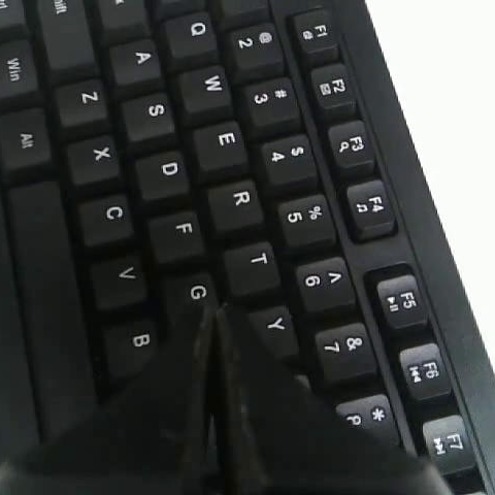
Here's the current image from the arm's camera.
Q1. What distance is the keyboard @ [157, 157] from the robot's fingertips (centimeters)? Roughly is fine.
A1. around 7 cm

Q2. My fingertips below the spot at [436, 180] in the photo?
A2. yes

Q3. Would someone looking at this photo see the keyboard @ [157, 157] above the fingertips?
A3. yes

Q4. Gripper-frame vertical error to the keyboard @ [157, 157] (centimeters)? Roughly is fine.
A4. 4 cm up

